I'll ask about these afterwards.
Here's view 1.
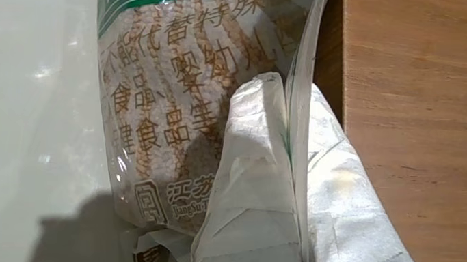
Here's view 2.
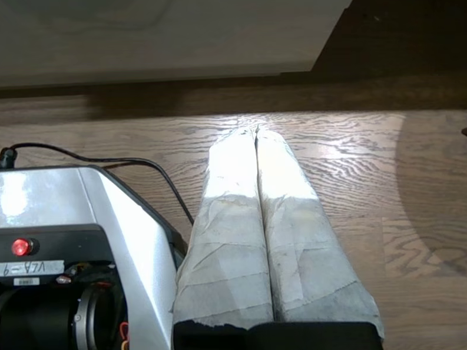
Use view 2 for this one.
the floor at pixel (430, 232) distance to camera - 33.1 inches.
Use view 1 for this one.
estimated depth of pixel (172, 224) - 7.1 inches.
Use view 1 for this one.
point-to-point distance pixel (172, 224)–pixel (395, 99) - 4.0 inches.
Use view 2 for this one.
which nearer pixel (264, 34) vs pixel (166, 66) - Pixel (264, 34).
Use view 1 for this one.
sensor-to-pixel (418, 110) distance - 4.9 inches.
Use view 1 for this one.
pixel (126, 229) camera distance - 10.0 inches.
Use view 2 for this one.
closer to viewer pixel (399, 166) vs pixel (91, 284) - Pixel (91, 284).
